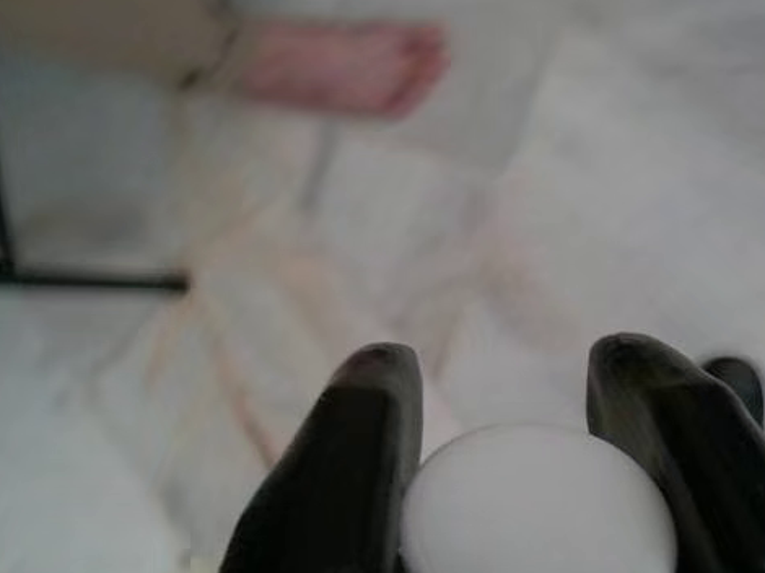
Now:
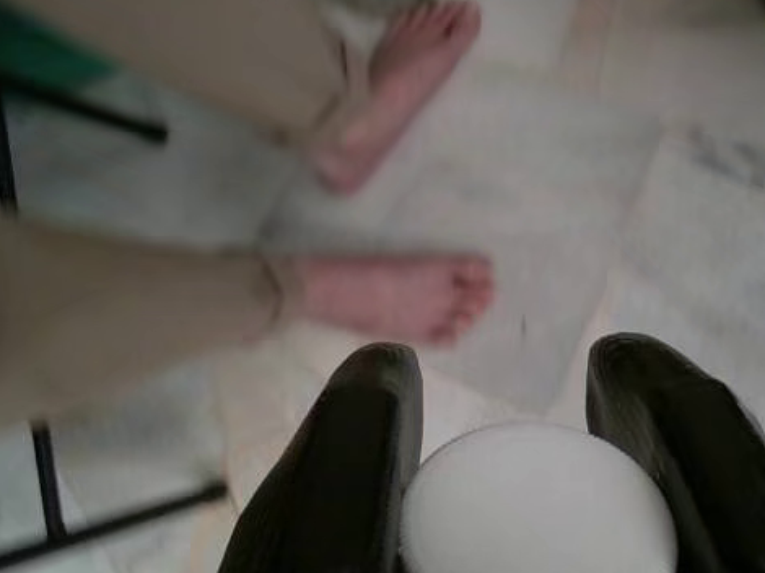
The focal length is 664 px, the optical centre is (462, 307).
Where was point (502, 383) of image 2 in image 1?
[456, 144]
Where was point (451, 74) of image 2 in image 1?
out of view
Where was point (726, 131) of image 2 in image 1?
out of view
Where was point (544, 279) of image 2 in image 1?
[494, 42]
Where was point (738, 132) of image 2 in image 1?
out of view
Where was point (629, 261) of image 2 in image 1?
[575, 18]
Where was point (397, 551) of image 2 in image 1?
on the gripper
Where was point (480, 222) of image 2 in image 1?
out of view
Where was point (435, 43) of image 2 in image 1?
out of view
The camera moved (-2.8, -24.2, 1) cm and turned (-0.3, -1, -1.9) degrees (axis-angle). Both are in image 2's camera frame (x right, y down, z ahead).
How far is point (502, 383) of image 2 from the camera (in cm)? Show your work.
In image 1: (456, 144)
Lens distortion: small
Without the rotation = (456, 144) rotated by (0.3, 1, 1.9) degrees = (473, 140)
Shift in y = 140 − 383 = -243 px
Pixels from centre = 140 − 307 = -167 px
Depth = (focal length × move down − pixels from centre × move ahead) / shift = (664 × (-24.2) − (-167) × 1) / (-243) = (-16068.8 − (-167)) / (-243) = -15901.8 / (-243) = 65.4 cm
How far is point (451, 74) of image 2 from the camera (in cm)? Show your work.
In image 1: out of view, so can't triangulate
Depth by eye ≈ 69.5 cm
